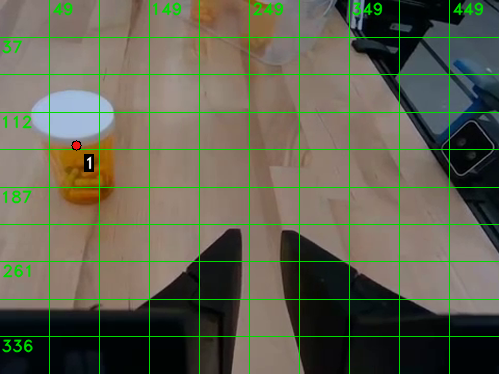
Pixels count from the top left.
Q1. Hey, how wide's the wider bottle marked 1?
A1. roughly 4.0 cm

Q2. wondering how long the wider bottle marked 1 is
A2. roughly 7.5 cm

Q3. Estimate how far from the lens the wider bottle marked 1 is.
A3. roughly 19.3 cm

